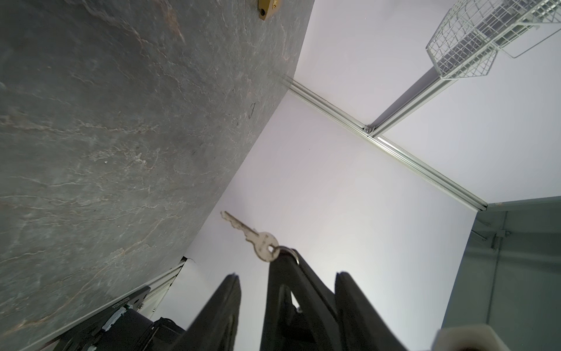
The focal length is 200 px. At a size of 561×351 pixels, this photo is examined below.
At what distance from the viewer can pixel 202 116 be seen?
279 mm

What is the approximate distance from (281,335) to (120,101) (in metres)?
0.20

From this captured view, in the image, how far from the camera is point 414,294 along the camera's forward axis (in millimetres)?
747

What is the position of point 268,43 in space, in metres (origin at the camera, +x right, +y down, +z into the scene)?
(-0.029, -0.221, 0.360)

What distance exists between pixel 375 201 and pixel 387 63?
46.8 cm

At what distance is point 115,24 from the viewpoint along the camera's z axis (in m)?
0.12

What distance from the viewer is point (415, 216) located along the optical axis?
809 mm

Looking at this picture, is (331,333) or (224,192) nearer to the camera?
(331,333)

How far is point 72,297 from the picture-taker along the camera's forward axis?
0.22 meters

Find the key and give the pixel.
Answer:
(254,237)

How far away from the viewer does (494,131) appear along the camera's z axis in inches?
22.37

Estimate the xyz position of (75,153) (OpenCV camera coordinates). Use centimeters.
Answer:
(-15.0, -1.3, 14.2)

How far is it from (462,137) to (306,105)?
542 millimetres

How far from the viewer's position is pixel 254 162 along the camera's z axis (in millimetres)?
740

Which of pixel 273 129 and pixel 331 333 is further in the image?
pixel 273 129

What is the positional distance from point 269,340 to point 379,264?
76.4 cm

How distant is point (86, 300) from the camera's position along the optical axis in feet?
0.80

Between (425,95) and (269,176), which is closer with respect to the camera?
(425,95)
